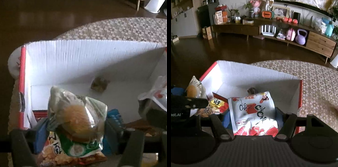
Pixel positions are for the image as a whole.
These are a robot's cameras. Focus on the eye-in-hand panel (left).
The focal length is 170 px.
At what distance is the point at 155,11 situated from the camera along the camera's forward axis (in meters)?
1.706

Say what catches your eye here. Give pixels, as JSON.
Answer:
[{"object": "clear-wrapped bun packet", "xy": [77, 118]}]

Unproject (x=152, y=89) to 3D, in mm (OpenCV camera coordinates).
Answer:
(78, 7, 182)

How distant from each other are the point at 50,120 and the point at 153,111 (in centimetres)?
10.4

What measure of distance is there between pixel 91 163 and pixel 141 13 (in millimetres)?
1775

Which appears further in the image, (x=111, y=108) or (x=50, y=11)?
(x=50, y=11)

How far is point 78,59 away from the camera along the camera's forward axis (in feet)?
0.991

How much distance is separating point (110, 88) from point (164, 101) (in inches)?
7.74

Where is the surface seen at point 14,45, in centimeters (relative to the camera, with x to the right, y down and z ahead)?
(-48.8, -27.0, 112.0)

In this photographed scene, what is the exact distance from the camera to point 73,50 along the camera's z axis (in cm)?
28.3

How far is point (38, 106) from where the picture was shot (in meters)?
0.306

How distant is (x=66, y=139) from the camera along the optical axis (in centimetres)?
13.3

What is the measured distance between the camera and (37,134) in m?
0.105

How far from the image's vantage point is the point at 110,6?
5.290 feet

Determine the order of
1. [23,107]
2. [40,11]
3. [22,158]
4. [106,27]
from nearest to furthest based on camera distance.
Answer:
[22,158]
[23,107]
[106,27]
[40,11]

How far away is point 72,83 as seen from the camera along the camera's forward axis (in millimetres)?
346

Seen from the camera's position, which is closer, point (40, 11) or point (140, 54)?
point (140, 54)

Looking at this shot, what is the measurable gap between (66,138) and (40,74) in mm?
198
